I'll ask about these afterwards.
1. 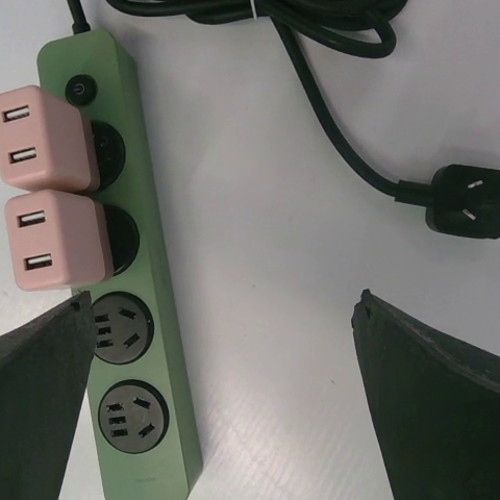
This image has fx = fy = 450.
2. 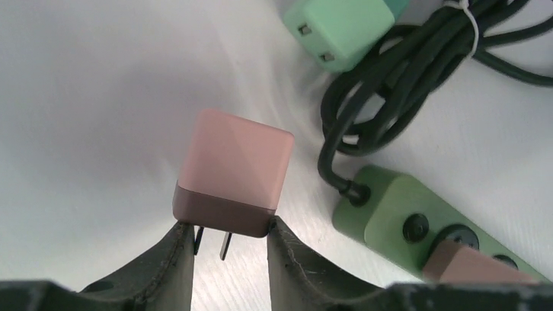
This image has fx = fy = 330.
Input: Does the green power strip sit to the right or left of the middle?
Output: Right.
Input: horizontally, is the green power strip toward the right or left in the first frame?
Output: Left.
